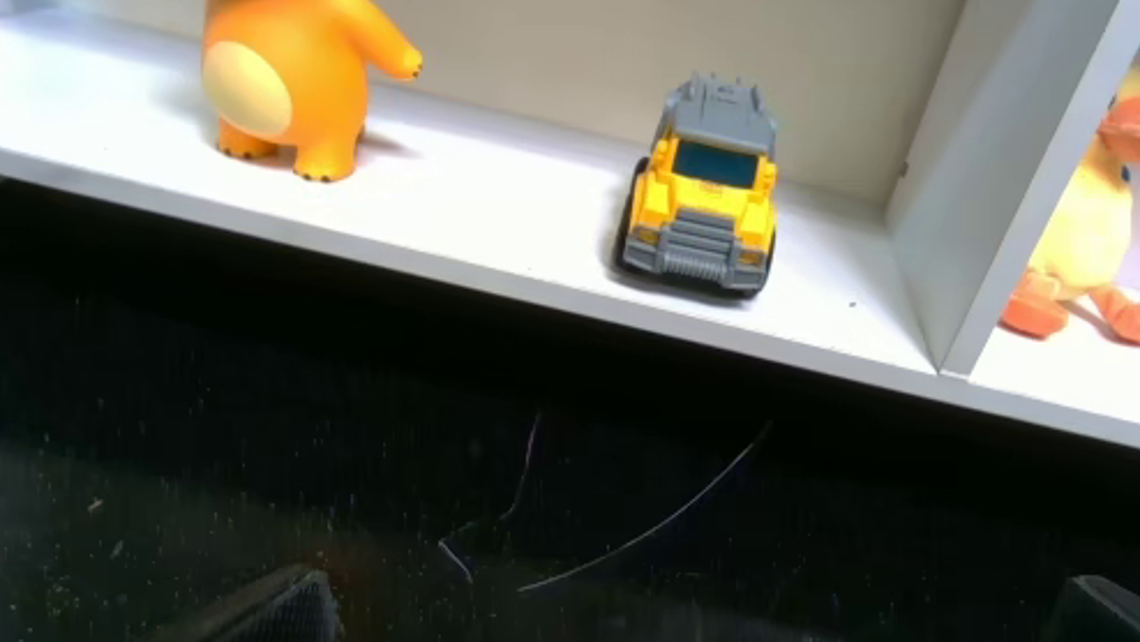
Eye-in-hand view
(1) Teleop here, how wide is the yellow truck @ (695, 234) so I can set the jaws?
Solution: 0.055 metres
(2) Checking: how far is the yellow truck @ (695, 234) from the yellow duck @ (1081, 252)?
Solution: 0.193 metres
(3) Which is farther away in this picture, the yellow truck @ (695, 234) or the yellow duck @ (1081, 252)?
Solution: the yellow duck
